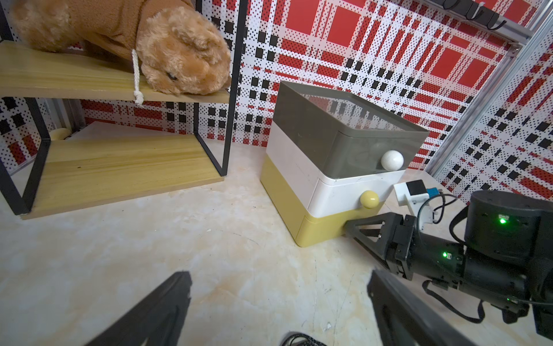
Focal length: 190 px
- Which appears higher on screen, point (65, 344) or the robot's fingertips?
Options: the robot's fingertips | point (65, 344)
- the robot's fingertips
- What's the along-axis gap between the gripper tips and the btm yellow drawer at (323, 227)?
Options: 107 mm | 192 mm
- 192 mm
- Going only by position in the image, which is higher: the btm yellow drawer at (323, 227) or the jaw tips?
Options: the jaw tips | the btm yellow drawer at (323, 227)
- the btm yellow drawer at (323, 227)
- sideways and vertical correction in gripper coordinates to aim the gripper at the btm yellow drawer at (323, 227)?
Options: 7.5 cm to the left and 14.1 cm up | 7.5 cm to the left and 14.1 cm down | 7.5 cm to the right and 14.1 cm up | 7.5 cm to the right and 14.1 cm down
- 7.5 cm to the right and 14.1 cm down
